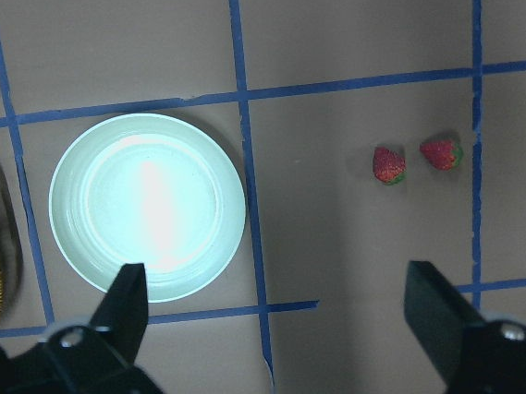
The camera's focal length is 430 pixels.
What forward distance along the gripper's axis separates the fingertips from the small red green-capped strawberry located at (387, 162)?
27.8 centimeters.
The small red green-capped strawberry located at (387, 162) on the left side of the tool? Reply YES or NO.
NO.
